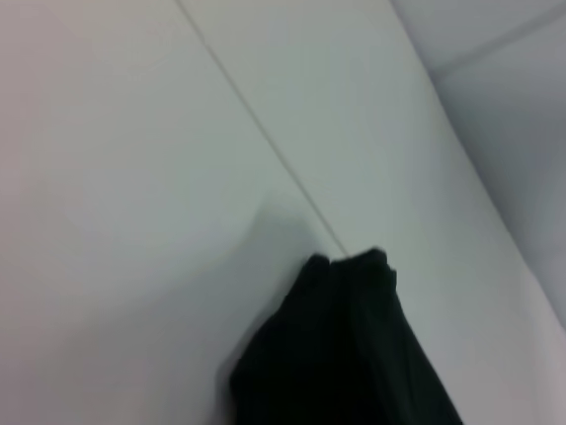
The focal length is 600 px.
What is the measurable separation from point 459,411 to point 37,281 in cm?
37.4

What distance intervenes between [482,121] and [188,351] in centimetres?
81.1

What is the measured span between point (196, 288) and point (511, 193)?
2.784 feet

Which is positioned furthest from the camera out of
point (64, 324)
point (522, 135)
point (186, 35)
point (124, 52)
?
point (522, 135)

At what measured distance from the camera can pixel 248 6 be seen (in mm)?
414

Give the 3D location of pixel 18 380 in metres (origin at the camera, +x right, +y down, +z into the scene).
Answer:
(-0.073, 0.046, 0.164)

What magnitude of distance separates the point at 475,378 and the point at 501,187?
0.522m

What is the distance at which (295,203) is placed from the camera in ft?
1.183

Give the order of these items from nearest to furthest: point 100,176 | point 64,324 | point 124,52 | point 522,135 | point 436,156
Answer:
point 64,324
point 100,176
point 124,52
point 436,156
point 522,135

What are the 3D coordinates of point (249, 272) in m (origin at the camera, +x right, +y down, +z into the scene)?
(-0.016, 0.029, 0.286)

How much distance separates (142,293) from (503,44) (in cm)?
79.7

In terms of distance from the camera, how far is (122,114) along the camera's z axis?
250 mm

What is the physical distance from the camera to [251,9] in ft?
1.368

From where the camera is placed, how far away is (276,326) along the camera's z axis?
270 mm

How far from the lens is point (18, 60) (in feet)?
0.690

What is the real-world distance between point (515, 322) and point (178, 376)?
644mm

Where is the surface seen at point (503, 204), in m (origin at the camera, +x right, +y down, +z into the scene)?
(0.359, -0.014, 1.000)

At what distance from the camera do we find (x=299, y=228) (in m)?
0.351

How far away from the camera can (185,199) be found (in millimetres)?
264

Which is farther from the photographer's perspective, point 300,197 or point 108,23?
point 300,197

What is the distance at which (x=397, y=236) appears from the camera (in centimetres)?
50.2

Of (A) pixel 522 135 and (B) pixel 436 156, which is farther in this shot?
(A) pixel 522 135
